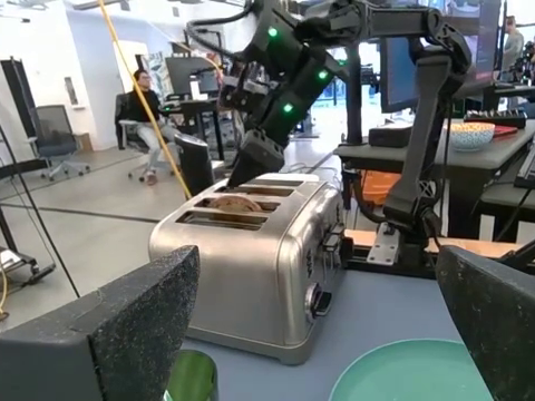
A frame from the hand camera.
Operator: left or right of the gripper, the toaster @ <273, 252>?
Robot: left
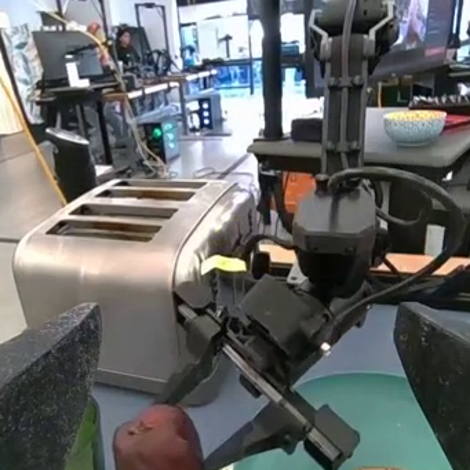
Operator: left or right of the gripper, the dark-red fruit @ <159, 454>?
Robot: left
